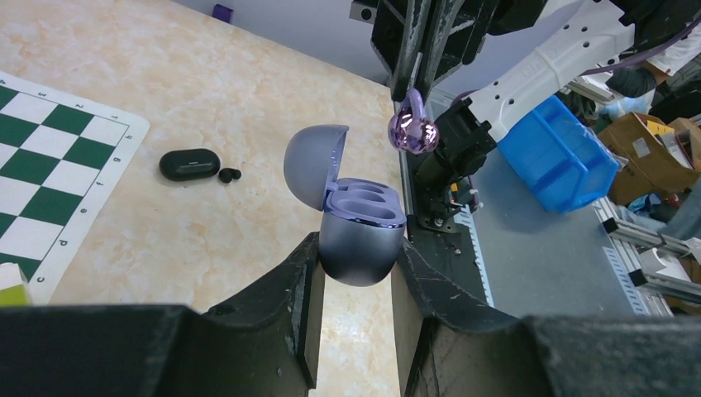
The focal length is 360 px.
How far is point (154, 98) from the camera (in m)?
0.474
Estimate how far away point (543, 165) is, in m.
0.697
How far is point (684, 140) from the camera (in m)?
2.769
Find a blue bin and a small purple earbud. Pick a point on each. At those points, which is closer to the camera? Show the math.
Blue bin: pixel (560, 160), depth ≈ 66.4 cm
Small purple earbud: pixel (412, 131), depth ≈ 13.7 cm
Depths: 13.7 < 66.4
Closer: small purple earbud
